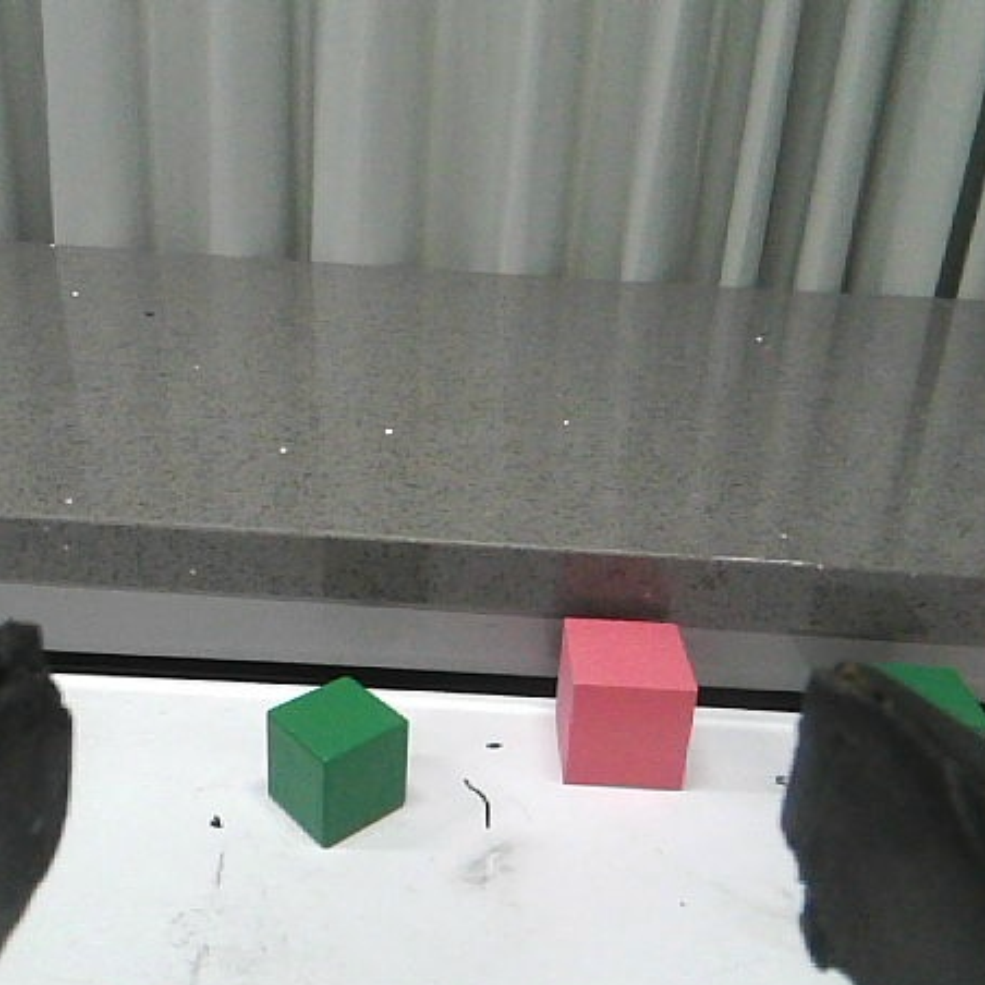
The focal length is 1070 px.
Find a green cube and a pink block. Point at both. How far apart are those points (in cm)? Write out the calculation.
Green cube: pixel (336, 742), depth ≈ 47.6 cm
Pink block: pixel (628, 687), depth ≈ 51.0 cm
Offset across the image ≈ 13.7 cm
Depth offset = 51.0 - 47.6 = 3.4 cm
Total distance = √(offset across the image² + depth offset²) = √(13.7² + 3.4²) = 14.1 cm
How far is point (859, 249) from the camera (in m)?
1.17
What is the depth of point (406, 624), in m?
0.59
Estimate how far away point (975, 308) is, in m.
1.12
